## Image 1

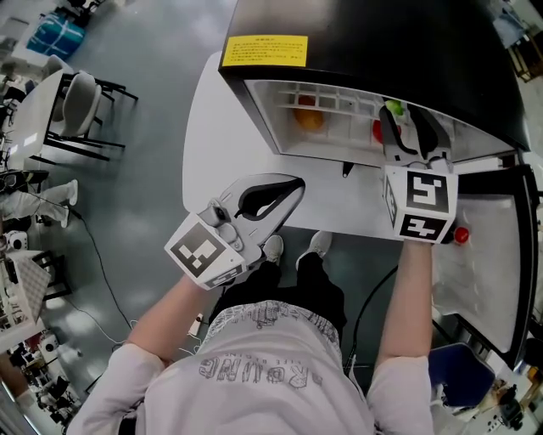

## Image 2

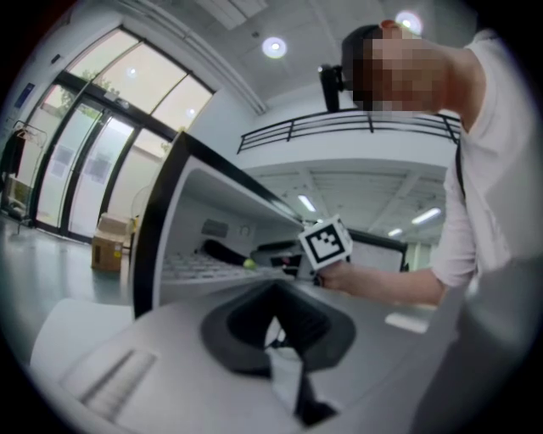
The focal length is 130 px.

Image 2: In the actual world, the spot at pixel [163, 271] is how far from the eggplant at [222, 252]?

16.3 centimetres

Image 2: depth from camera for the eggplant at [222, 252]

31.4 centimetres

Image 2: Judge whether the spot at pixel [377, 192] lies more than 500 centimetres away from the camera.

no

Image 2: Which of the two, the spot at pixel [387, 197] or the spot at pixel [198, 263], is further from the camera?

the spot at pixel [387, 197]

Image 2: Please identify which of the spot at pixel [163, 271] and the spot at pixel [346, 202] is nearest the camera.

the spot at pixel [163, 271]

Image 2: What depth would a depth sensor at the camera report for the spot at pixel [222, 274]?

22.9 centimetres

